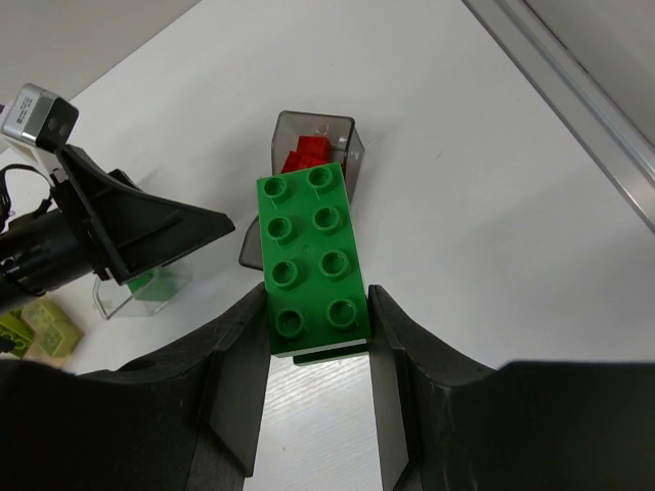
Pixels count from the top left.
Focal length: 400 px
Find the distance between point (484,188) and the camera. Tell me briefly.
I'd estimate 396mm.

Tell me the distance from the camera to point (225,176). Tell me briefly.
About 484mm from the camera.

ok so point (199,325) and point (594,459), which one is further away from the camera in this shot
Tell me briefly.
It would be point (199,325).

point (277,26) vs point (429,140), which is further away
Tell me briefly.
I think point (277,26).

What depth would a depth sensor at the camera report for point (282,438)? Tell me briefly.
Approximately 407mm.

